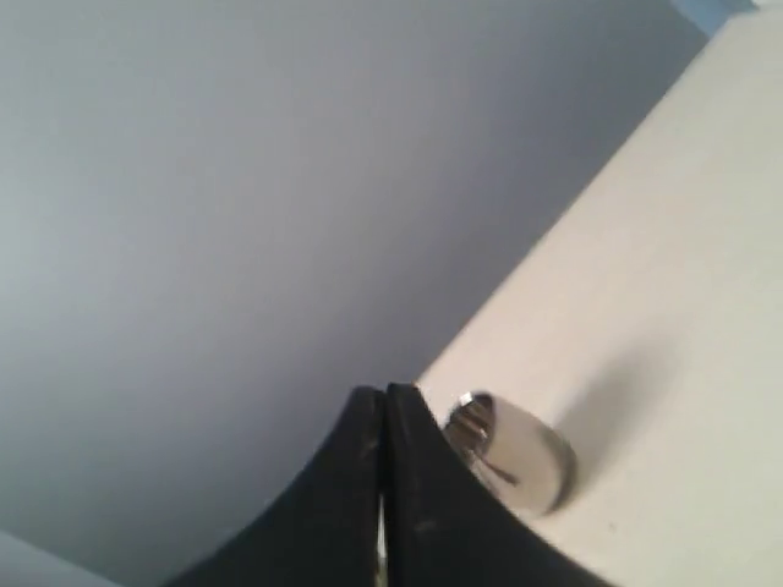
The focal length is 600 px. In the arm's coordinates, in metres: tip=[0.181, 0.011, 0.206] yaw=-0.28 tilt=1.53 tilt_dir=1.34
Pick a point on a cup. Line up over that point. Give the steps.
Cup: pixel (520, 456)
Spot straight below the gripper: below the picture
Error right in the picture ≈ -0.105 m
Error up in the picture ≈ 0.206 m
Picture right, in the arm's axes = (cos(yaw), sin(yaw)) = (cos(-0.28), sin(-0.28)) = (0.961, -0.276)
Picture up, in the arm's axes = (-sin(yaw), cos(yaw)) = (0.276, 0.961)
Move = error right · picture right + error up · picture up = -0.105 · (0.961, -0.276) + 0.206 · (0.276, 0.961) = (-0.044, 0.227) m
Goal = tip + move = (0.181, 0.011) + (-0.044, 0.227) = (0.137, 0.238) m
Length of the move = √((-0.044)² + 0.227²) = 0.231 m
Lined up before the move (within 0.02 m)? 0.231 ≥ 0.02, so no
